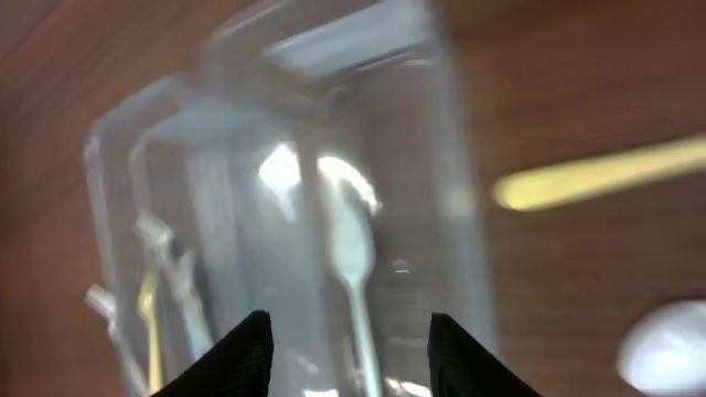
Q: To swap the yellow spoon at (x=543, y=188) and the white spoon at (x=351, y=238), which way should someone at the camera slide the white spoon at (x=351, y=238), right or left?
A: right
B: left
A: A
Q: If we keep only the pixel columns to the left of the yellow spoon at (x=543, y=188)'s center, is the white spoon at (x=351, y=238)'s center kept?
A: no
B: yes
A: B
